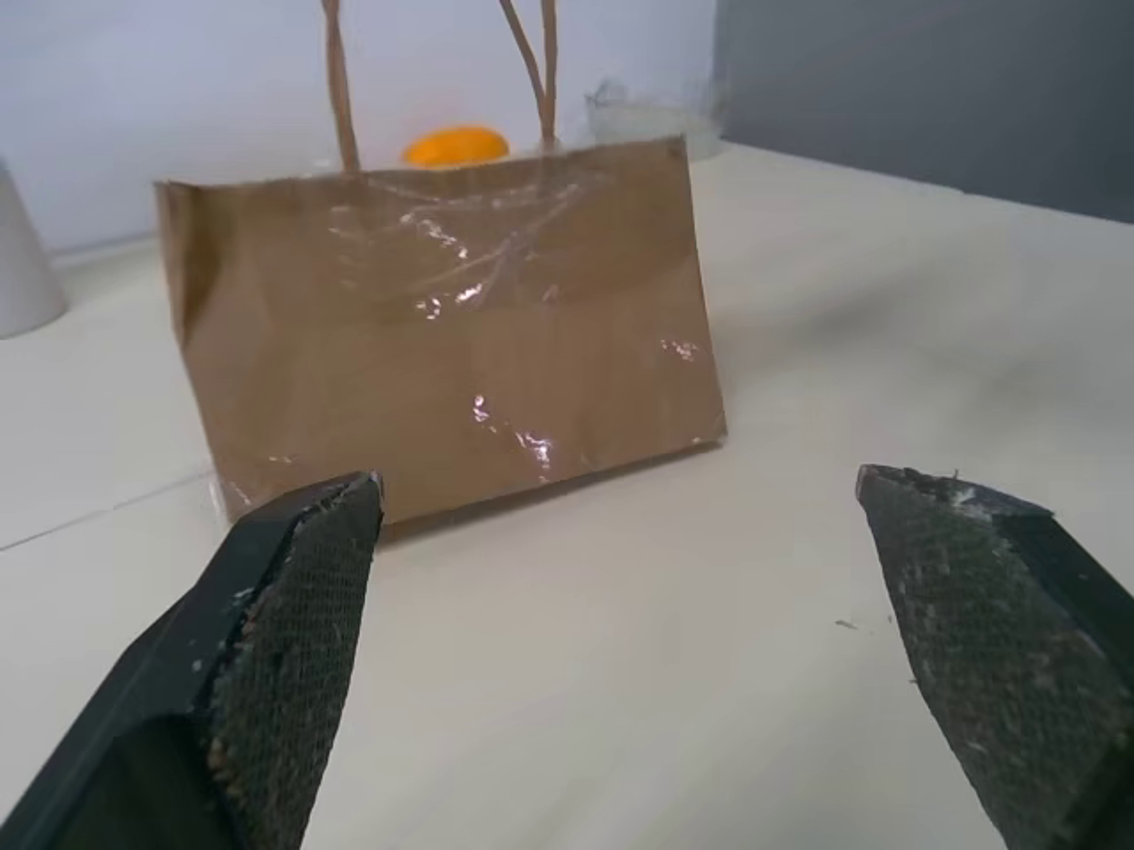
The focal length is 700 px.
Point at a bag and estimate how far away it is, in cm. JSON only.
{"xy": [486, 332], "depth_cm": 27.7}
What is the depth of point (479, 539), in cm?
27.0
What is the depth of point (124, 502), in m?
0.299
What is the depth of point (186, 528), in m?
0.284
